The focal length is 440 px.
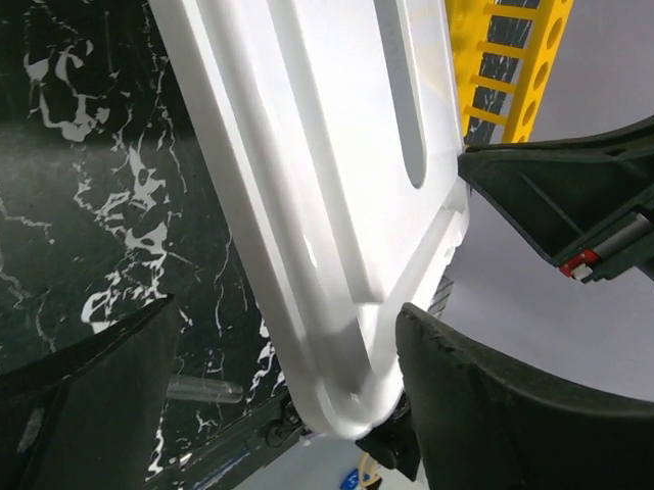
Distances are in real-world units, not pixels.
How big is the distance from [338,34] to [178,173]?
0.14 meters

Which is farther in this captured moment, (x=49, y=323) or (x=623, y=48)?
(x=623, y=48)

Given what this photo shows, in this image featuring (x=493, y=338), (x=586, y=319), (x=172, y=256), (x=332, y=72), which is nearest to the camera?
(x=332, y=72)

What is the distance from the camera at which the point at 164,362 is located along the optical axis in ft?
0.41

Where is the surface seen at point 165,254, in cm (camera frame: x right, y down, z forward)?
(-10.4, 0.6, 27.5)

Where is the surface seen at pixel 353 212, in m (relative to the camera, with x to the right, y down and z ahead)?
(0.008, -0.011, 0.146)

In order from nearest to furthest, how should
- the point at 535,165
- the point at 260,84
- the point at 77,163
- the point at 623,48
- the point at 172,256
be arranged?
the point at 260,84, the point at 77,163, the point at 535,165, the point at 172,256, the point at 623,48

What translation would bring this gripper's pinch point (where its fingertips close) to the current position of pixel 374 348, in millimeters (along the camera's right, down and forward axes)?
(30, 15, 0)

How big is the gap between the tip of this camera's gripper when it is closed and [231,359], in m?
0.26

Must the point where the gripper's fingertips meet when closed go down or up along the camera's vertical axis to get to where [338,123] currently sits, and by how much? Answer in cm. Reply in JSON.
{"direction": "up", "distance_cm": 6.1}

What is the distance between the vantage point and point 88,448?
78 millimetres

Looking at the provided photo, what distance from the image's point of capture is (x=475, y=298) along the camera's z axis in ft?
2.42

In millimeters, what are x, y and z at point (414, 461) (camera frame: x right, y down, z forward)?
(94, 235, 483)

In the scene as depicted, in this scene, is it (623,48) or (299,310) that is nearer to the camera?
(299,310)

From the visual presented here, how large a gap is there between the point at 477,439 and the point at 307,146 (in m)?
0.09

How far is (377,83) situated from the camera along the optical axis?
187mm

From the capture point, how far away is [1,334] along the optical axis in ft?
0.70

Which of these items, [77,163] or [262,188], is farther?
[77,163]

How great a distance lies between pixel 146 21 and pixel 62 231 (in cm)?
11.2

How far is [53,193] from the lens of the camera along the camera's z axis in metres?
0.20

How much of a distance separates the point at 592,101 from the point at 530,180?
37.8 cm

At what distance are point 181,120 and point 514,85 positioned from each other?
304mm

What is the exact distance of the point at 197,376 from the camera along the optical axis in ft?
1.18

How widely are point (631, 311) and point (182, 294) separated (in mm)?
574

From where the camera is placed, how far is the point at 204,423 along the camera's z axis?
400 millimetres

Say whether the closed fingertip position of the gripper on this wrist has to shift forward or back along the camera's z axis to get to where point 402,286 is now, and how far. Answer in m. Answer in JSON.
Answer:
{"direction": "forward", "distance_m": 0.035}

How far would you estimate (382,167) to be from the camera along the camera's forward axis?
18.3 centimetres
